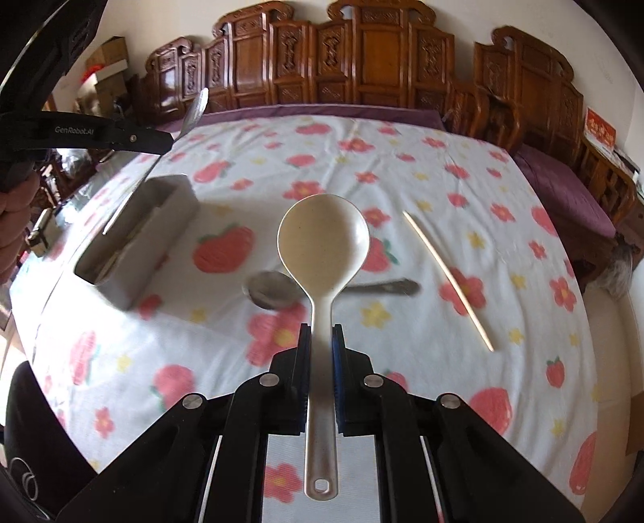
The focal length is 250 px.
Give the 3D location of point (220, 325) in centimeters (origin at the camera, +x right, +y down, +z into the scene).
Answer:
(-9.4, 5.0, 21.6)

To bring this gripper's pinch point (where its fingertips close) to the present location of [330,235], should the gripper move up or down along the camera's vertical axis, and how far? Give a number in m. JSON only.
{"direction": "up", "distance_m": 0.058}

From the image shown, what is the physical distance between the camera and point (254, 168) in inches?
15.49

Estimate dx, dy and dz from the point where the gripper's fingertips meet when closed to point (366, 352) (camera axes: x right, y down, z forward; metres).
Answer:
(0.036, 0.030, 0.064)

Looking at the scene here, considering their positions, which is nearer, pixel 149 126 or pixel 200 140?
pixel 200 140

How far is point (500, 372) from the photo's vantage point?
16.5 centimetres

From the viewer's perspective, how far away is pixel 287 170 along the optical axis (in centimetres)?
37.7

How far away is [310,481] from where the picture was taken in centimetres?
6.1

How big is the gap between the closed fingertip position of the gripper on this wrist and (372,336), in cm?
8.6

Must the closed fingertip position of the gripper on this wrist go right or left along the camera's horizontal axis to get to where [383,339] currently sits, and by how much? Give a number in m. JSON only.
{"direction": "right", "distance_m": 0.052}

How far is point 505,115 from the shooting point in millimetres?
500

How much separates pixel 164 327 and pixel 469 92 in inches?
36.23

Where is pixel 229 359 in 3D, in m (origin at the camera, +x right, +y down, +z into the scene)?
(-0.079, 0.076, 0.195)

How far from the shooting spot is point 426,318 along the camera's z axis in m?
0.21

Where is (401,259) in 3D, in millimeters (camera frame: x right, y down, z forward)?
(84, -13, 251)

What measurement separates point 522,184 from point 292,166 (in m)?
0.45

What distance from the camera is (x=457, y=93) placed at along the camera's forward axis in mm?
641

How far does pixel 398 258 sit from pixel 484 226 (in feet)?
0.49

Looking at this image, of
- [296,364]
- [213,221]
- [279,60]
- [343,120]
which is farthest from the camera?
[279,60]

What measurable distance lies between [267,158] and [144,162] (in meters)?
0.44

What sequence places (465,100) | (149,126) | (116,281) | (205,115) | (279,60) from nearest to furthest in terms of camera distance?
(116,281) → (465,100) → (279,60) → (205,115) → (149,126)

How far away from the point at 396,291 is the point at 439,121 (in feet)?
3.14

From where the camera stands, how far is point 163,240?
272 mm

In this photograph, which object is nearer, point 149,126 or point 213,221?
point 213,221

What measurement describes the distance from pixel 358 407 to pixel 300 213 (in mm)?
113

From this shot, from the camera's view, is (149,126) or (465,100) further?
(149,126)

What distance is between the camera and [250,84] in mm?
1040
